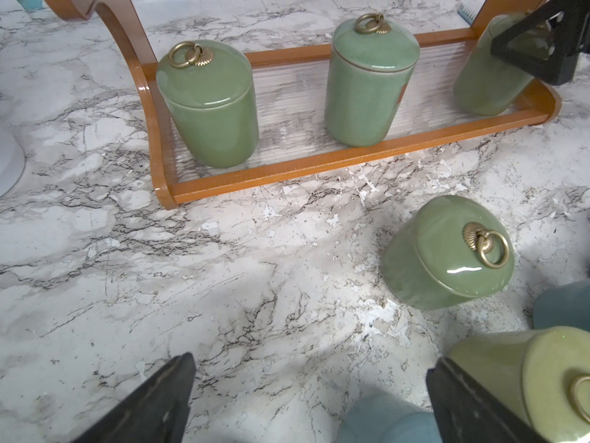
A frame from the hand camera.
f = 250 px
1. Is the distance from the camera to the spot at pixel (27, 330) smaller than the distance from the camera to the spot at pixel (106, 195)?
Yes.
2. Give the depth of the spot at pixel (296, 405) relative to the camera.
~19.5 centimetres.
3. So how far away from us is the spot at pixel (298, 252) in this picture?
~24.8 centimetres.
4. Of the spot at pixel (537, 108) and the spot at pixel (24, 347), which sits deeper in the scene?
The spot at pixel (537, 108).
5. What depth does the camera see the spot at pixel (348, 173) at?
~28.9 centimetres.
